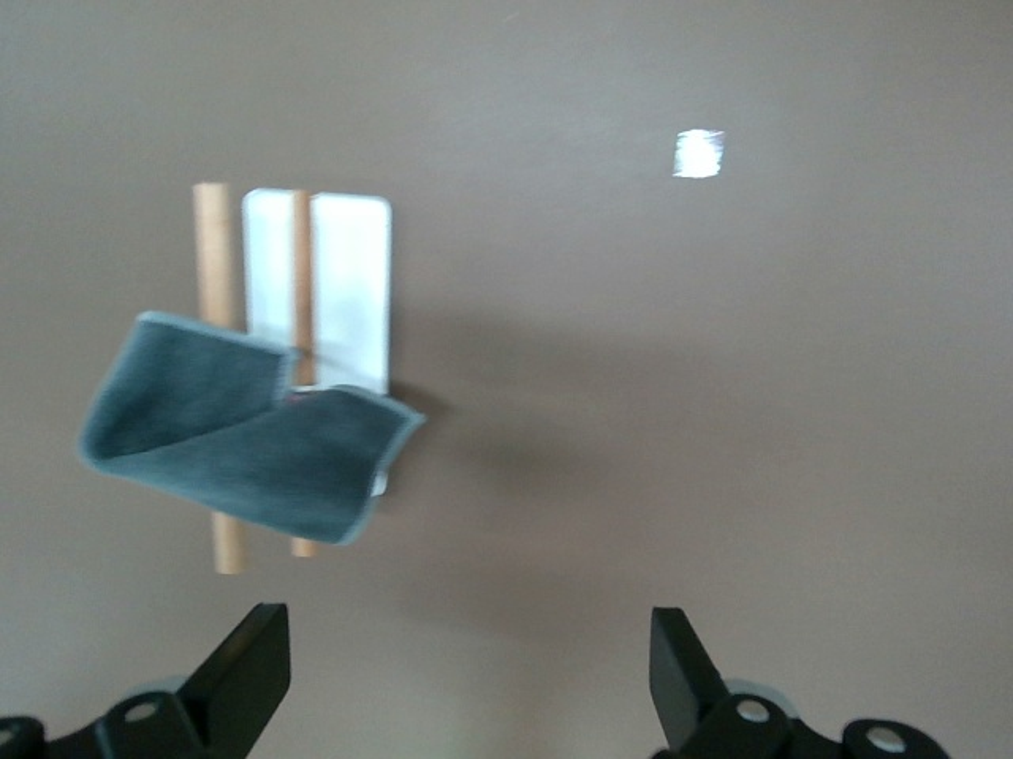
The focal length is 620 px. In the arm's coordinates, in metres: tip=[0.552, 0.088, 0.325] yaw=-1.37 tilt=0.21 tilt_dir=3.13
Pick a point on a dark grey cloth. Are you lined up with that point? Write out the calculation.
Dark grey cloth: pixel (195, 418)
Where the gripper would land: (517, 343)
Error right in the picture ≈ -0.176 m
Error up in the picture ≈ -0.007 m
Picture right, in the arm's axes = (cos(yaw), sin(yaw)) = (cos(-1.37), sin(-1.37)) = (0.199, -0.980)
Picture up, in the arm's axes = (-sin(yaw), cos(yaw)) = (0.980, 0.199)
Move = error right · picture right + error up · picture up = -0.176 · (0.199, -0.980) + (-0.007) · (0.980, 0.199) = (-0.042, 0.171) m
New position = tip + move = (0.552, 0.088) + (-0.042, 0.171) = (0.510, 0.259) m
Distance to move = √((-0.042)² + 0.171²) = 0.176 m
Lined up (within 0.02 m)? 0.176 ≥ 0.02, so no
